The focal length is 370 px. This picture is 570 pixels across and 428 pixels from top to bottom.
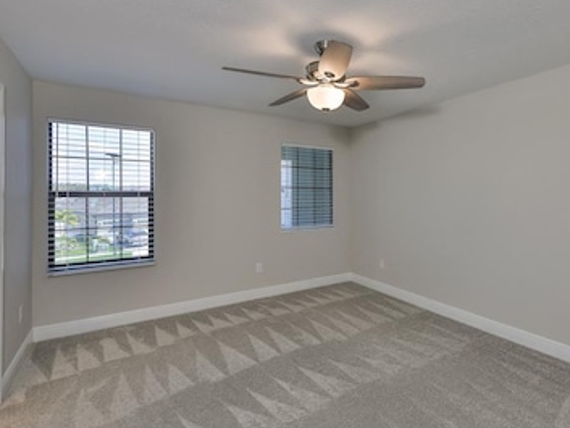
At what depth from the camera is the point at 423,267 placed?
4144 mm

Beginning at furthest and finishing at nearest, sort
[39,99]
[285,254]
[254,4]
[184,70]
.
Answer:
[285,254] → [39,99] → [184,70] → [254,4]

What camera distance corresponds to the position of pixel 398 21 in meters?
1.98

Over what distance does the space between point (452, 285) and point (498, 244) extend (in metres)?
0.74

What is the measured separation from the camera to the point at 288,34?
2.25 meters

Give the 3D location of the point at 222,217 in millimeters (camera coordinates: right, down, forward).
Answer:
(-676, 3, 4582)

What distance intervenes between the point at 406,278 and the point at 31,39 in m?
4.13

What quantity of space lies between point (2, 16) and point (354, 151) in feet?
12.8

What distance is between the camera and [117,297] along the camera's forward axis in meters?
4.15

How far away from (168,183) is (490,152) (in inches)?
133

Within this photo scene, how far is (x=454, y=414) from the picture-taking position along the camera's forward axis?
2.24 m

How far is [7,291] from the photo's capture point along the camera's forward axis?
297 centimetres

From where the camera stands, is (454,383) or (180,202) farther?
(180,202)

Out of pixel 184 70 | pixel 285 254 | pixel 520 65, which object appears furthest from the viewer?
pixel 285 254

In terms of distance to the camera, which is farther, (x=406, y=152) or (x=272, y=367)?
(x=406, y=152)

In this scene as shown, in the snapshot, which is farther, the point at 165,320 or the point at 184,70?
the point at 165,320

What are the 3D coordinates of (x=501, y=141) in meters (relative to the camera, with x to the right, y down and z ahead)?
(2.06, -0.69, 3.09)

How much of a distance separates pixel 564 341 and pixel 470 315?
35.4 inches

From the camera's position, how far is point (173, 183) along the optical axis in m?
4.29

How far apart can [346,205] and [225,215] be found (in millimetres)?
1807

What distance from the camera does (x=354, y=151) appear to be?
521 centimetres

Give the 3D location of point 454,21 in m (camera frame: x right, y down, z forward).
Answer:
(1.02, -1.15, 1.94)

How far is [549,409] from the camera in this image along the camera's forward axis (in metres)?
2.17
